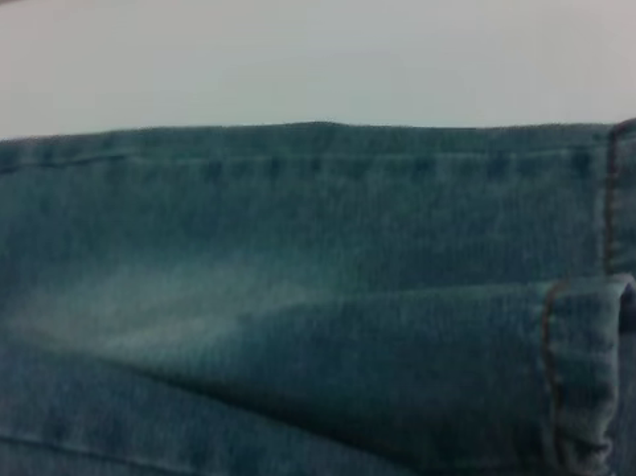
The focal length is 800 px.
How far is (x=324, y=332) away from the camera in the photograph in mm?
242

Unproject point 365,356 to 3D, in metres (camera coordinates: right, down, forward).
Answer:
(0.014, 0.035, 0.234)

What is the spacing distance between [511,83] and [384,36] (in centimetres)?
6.9

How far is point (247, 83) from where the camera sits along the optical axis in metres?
0.369

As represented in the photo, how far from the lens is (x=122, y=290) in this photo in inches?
12.58

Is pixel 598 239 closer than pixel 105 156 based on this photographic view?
Yes

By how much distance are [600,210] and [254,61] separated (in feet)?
0.598

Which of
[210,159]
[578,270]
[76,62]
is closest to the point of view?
[578,270]

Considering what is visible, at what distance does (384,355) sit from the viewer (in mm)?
231

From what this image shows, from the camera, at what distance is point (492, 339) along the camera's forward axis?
0.709ft

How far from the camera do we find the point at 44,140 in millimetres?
388

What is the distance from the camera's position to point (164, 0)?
432mm

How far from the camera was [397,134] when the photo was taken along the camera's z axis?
1.025 ft

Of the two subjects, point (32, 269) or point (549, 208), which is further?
point (32, 269)

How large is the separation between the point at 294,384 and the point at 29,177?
7.89 inches

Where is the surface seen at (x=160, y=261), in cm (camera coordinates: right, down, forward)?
(-6.3, 0.9, 32.1)

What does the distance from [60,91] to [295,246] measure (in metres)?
0.193

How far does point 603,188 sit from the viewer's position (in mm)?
266

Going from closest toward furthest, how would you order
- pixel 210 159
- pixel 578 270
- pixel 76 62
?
pixel 578 270 → pixel 210 159 → pixel 76 62

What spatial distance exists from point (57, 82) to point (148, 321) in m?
0.184

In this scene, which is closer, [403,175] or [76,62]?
[403,175]

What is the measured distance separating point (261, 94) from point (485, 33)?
101mm

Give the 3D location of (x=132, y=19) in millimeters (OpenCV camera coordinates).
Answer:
(-100, -118, 434)
